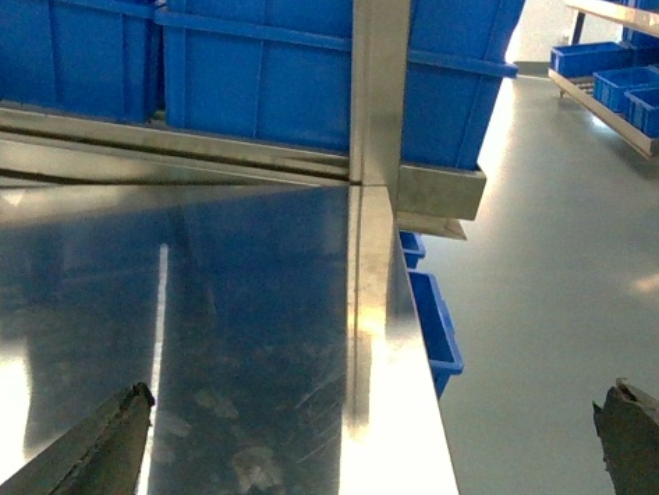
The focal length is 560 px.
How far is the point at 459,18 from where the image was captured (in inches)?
28.56

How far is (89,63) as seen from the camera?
0.805 metres

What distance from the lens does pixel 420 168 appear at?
798 mm

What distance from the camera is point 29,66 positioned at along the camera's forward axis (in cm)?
80.9

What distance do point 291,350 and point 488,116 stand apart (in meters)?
0.492

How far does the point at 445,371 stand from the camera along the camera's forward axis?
3.405ft

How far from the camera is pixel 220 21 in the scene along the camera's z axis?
28.37 inches

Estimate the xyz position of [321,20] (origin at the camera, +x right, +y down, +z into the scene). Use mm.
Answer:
(-11, -289, 726)

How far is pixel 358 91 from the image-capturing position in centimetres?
68.7

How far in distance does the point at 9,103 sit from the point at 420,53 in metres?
0.576

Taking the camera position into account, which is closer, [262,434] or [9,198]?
[262,434]

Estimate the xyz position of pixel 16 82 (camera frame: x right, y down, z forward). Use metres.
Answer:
(-0.460, -0.241, 0.821)

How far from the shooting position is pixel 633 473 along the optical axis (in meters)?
0.090

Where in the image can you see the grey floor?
[562, 278]

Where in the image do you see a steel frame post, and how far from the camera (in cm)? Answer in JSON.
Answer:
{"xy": [381, 53], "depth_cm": 66.3}

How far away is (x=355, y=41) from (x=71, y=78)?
43.4 centimetres

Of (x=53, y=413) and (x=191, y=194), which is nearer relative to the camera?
(x=53, y=413)

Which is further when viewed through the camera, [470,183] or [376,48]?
[470,183]

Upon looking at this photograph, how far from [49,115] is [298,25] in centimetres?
35.8
